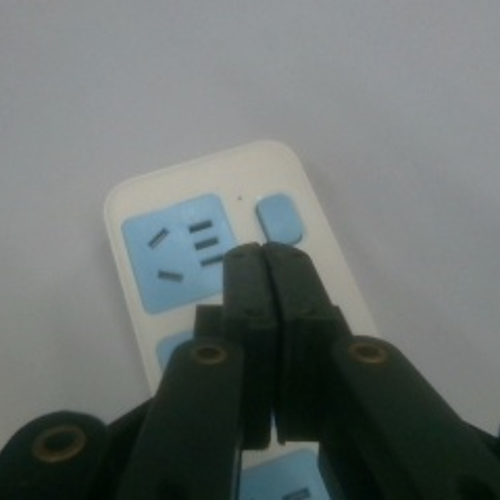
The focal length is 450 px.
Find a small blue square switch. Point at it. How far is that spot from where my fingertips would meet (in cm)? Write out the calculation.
Where the fingertips would meet: at (258, 276), depth ≈ 11.2 cm
Small blue square switch: at (280, 219), depth ≈ 15.3 cm
Forward = object depth - fingertip depth = 15.3 - 11.2 = 4.1 cm
Right of the fingertips ≈ 1.1 cm
Down from the fingertips ≈ -1.7 cm
Straight-line distance = √(forward² + right² + down²) = √(4.1² + 1.1² + (-1.7)²) = 4.6 cm
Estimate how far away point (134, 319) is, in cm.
14.1
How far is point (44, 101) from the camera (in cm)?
20.6
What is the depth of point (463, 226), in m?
0.184
